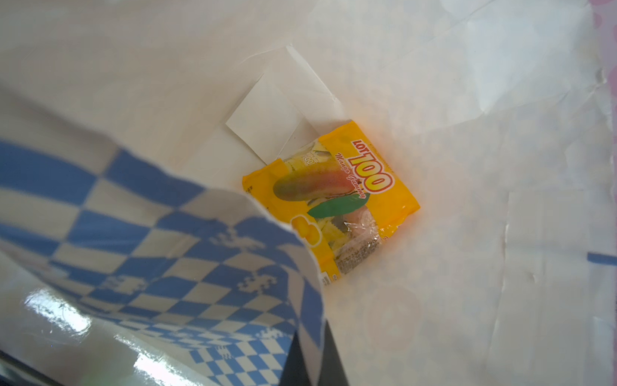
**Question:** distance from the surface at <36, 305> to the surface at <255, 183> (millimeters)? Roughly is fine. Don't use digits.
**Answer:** two hundred twelve millimetres

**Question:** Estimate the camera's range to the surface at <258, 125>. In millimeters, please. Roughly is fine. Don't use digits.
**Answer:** three hundred fifteen millimetres

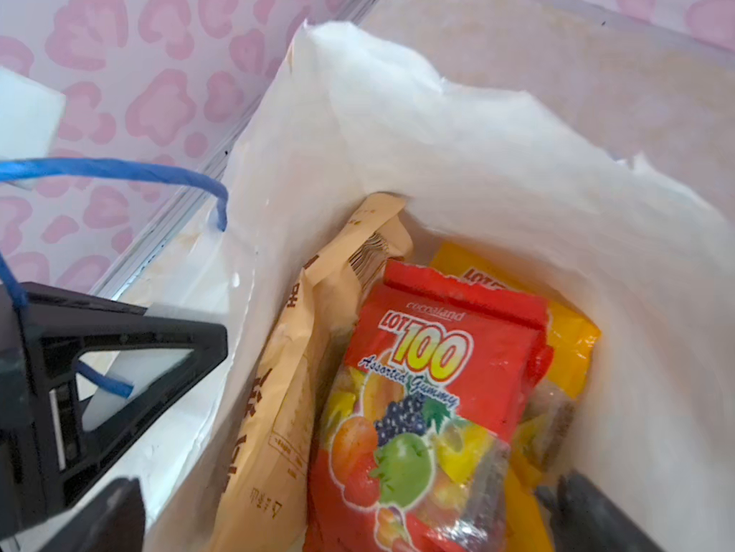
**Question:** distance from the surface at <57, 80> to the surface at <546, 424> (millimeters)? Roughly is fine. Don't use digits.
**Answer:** five hundred eleven millimetres

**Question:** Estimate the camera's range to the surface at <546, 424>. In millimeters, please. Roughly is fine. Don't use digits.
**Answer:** three hundred thirty-six millimetres

